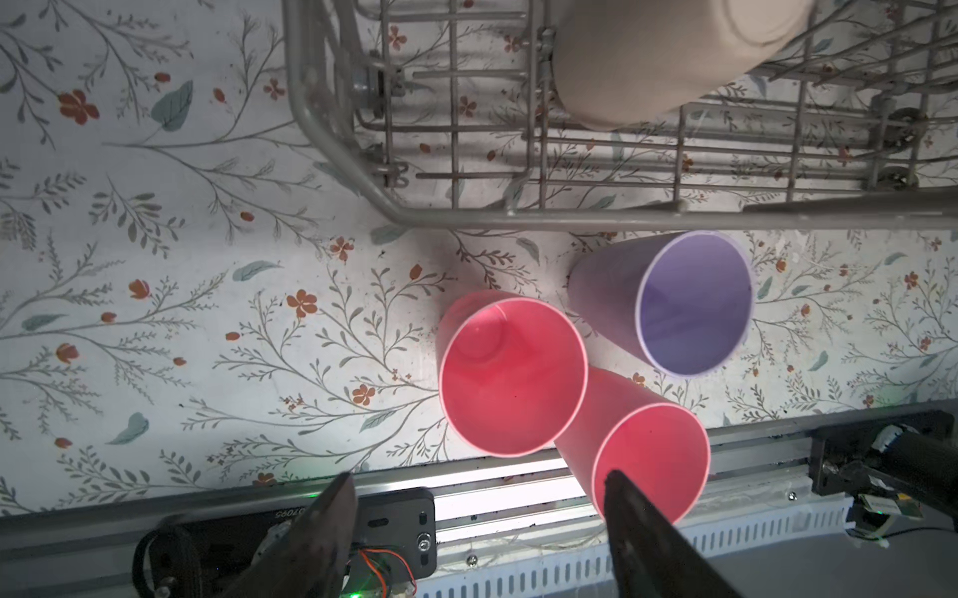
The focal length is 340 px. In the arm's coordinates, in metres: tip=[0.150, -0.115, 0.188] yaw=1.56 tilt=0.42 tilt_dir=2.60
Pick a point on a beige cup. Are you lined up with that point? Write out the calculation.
Beige cup: pixel (643, 55)
Where the gripper would land: (445, 389)
Gap right in the picture ≈ 0.090 m
Gap up in the picture ≈ 0.147 m
Picture right, in the arm's axes = (cos(yaw), sin(yaw)) = (cos(1.56), sin(1.56)) = (0.011, 1.000)
Picture up, in the arm's axes = (-sin(yaw), cos(yaw)) = (-1.000, 0.011)
Move = gap right * picture right + gap up * picture up = 0.090 * (0.011, 1.000) + 0.147 * (-1.000, 0.011) = (-0.146, 0.092) m
Goal = tip + move = (0.150, -0.115) + (-0.146, 0.092) = (0.004, -0.023) m
Length of the move = sqrt((-0.146)^2 + 0.092^2) = 0.173 m
Lined up (within 0.02 m)? 0.173 >= 0.02, so no
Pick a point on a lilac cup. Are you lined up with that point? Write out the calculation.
Lilac cup: pixel (663, 293)
Where the gripper would land: (445, 389)
Gap right in the picture ≈ 0.161 m
Gap up in the picture ≈ 0.037 m
Picture right, in the arm's axes = (cos(yaw), sin(yaw)) = (cos(1.56), sin(1.56)) = (0.011, 1.000)
Picture up, in the arm's axes = (-sin(yaw), cos(yaw)) = (-1.000, 0.011)
Move = gap right * picture right + gap up * picture up = 0.161 * (0.011, 1.000) + 0.037 * (-1.000, 0.011) = (-0.035, 0.161) m
Goal = tip + move = (0.150, -0.115) + (-0.035, 0.161) = (0.115, 0.046) m
Length of the move = sqrt((-0.035)^2 + 0.161^2) = 0.165 m
Lined up (within 0.02 m)? 0.165 >= 0.02, so no
